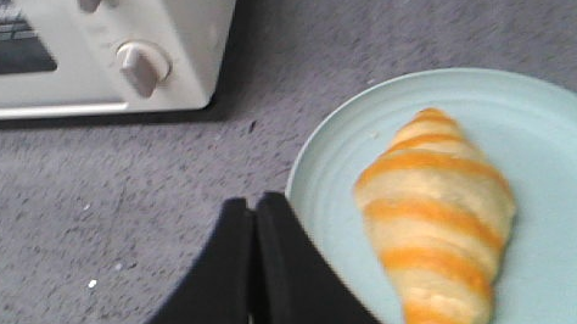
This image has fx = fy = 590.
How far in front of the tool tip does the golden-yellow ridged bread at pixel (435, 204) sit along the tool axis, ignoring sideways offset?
Roughly 163 millimetres.
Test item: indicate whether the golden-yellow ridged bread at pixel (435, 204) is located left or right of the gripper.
Right.
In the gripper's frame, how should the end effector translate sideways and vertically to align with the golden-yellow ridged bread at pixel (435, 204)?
Right by 91 millimetres / down by 96 millimetres.
